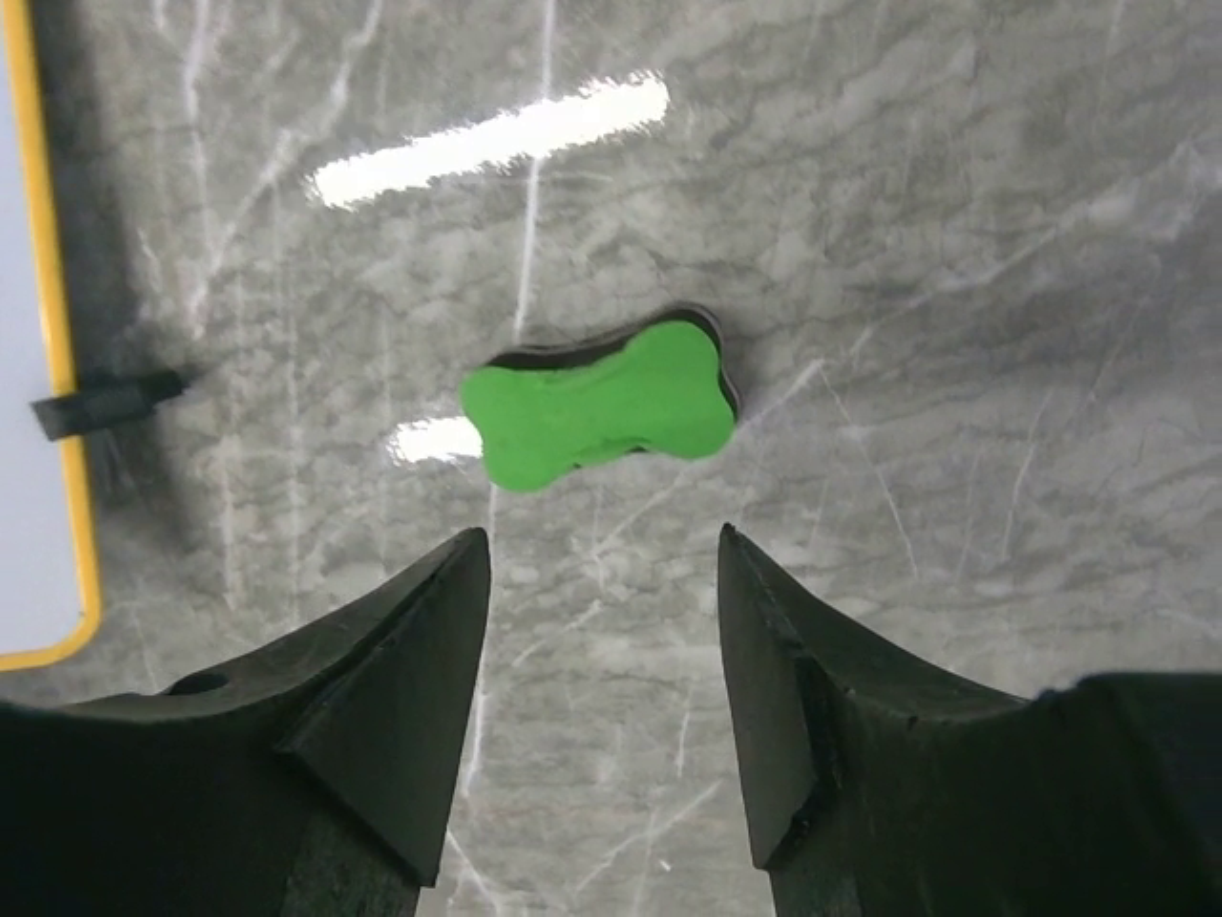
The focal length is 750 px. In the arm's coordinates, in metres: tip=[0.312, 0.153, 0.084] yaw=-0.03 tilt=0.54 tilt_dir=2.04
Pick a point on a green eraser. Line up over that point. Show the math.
Green eraser: at (646, 386)
Where the gripper would land: (665, 447)
Offset right in the picture: about -0.006 m
Offset up in the picture: about 0.017 m
Picture right, in the arm's axes = (cos(yaw), sin(yaw)) = (cos(-0.03), sin(-0.03)) = (1.000, -0.030)
Picture up, in the arm's axes = (-sin(yaw), cos(yaw)) = (0.030, 1.000)
Move = offset right * picture right + offset up * picture up = -0.006 * (1.000, -0.030) + 0.017 * (0.030, 1.000) = (-0.005, 0.017) m
Target = tip + move = (0.312, 0.153) + (-0.005, 0.017) = (0.307, 0.170) m
Length of the move = sqrt((-0.005)^2 + 0.017^2) = 0.018 m
Lined up before the move (within 0.02 m)? 0.018 < 0.02, so yes
